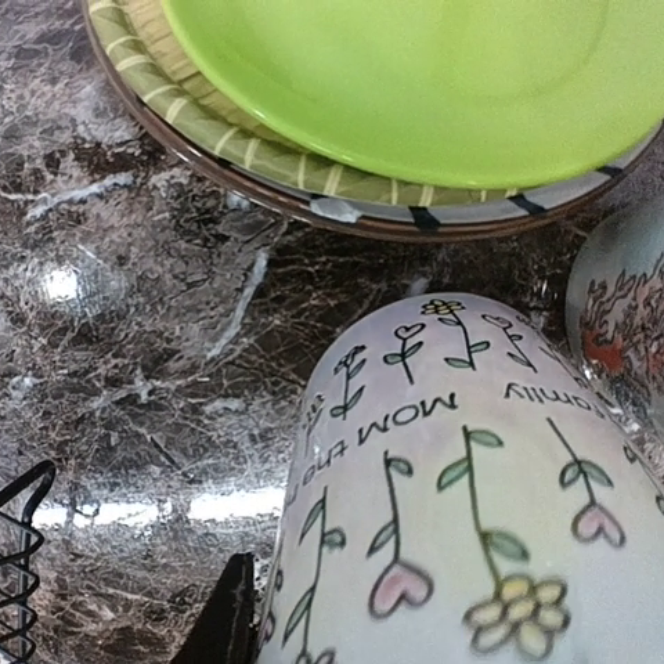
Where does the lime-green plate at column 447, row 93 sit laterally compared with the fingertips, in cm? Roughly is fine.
right 4 centimeters

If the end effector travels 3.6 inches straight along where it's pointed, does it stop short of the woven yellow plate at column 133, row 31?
no

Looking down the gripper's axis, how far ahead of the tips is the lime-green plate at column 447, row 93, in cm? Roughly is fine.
5 centimeters

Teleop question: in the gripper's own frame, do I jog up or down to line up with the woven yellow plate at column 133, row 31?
up

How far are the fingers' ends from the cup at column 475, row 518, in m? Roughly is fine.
0.05 meters

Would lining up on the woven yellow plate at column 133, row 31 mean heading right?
no

